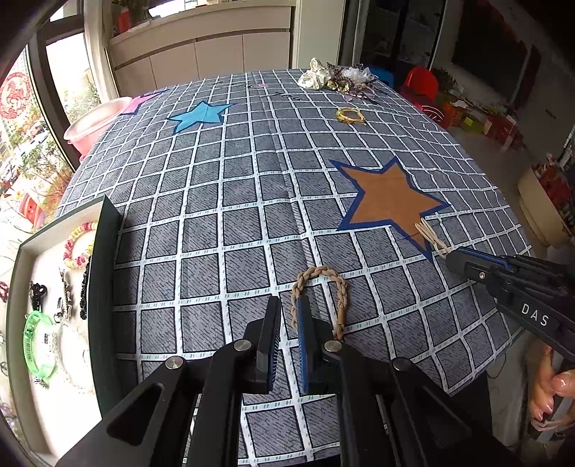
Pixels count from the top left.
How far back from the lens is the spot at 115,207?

20.5 cm.

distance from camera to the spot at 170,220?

That's 19.8 cm.

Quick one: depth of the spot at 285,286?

Depth: 17.0 cm.

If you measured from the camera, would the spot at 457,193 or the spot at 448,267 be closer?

The spot at 448,267, it seems.

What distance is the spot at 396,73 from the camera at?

Depth: 116.5 cm.

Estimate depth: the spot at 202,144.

I'd say 26.8 cm.

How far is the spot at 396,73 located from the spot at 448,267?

Straight line: 181.2 cm.

